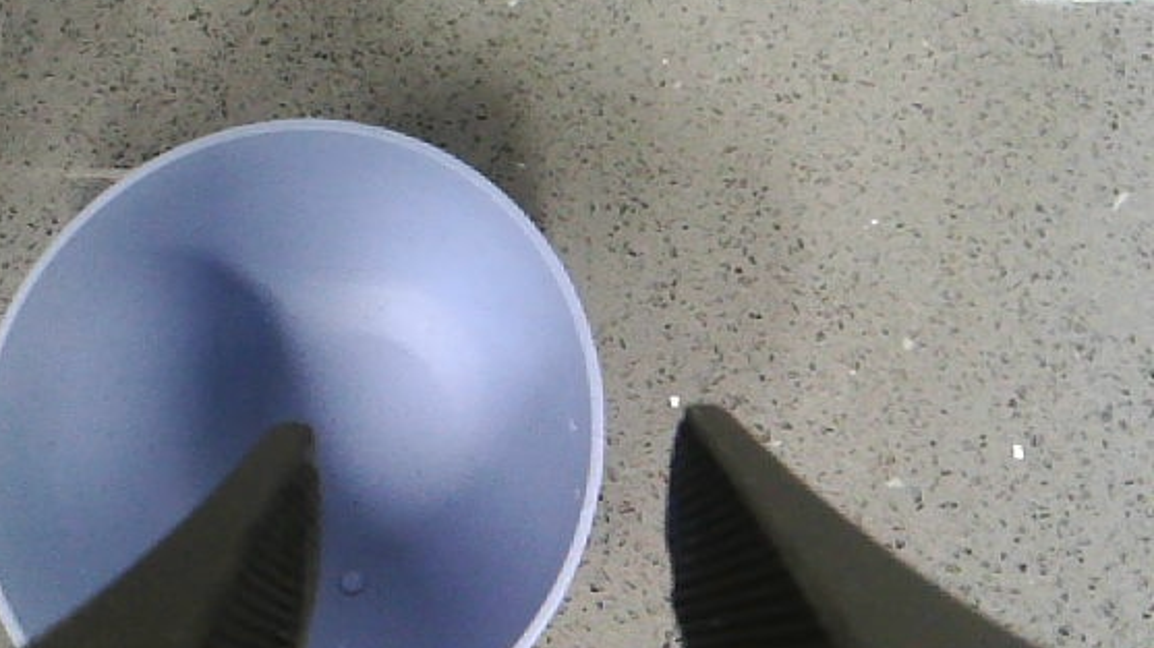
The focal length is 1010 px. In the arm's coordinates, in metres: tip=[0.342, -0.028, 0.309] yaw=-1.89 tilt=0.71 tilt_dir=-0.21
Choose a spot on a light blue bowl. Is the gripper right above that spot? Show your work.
Light blue bowl: pixel (328, 276)
Spot straight below the gripper: (557, 529)
Offset right in the picture ≈ -0.066 m
Offset up in the picture ≈ 0.075 m
Picture right, in the arm's axes = (cos(yaw), sin(yaw)) = (cos(-1.89), sin(-1.89)) = (-0.314, -0.949)
Picture up, in the arm's axes = (-sin(yaw), cos(yaw)) = (0.949, -0.314)
Move = offset right * picture right + offset up * picture up = -0.066 * (-0.314, -0.949) + 0.075 * (0.949, -0.314) = (0.092, 0.039) m
Goal = tip + move = (0.342, -0.028) + (0.092, 0.039) = (0.434, 0.011) m
Length of the move = sqrt(0.092^2 + 0.039^2) = 0.100 m
Lined up (within 0.02 m)? 0.100 >= 0.02, so no
